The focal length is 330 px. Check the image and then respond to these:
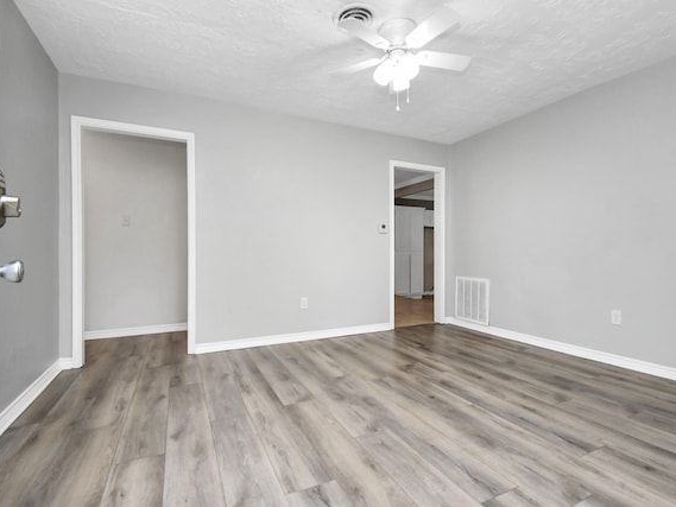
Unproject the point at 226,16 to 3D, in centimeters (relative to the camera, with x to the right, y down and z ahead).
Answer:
(-69, -147, 209)

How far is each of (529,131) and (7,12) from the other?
419 cm

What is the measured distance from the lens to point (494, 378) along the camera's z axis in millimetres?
2524

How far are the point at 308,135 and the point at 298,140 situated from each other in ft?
0.42

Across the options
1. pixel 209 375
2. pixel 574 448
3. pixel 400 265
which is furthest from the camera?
pixel 400 265

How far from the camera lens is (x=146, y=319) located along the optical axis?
396 centimetres

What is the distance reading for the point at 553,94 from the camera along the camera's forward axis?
120 inches

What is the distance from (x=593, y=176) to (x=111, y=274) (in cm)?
500

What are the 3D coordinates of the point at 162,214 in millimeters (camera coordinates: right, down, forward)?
(-2089, -467, 4040)

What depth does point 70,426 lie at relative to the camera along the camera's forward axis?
6.22 feet

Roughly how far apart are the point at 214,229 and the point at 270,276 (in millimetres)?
718

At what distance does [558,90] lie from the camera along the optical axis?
2986 mm

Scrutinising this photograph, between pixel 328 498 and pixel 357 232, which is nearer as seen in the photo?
pixel 328 498

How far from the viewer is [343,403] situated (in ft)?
6.99

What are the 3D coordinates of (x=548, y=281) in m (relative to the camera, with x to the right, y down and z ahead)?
(2.12, 0.29, 3.31)

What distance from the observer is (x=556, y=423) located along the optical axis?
1856 mm

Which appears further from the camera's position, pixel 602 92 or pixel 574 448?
pixel 602 92

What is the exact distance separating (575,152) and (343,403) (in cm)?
305

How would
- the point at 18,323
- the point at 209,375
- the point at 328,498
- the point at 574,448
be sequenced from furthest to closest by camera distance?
1. the point at 209,375
2. the point at 18,323
3. the point at 574,448
4. the point at 328,498

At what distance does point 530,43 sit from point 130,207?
13.6 ft

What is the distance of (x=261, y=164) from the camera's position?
3476mm

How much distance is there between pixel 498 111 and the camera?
342cm

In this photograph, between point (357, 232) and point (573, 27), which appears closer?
point (573, 27)
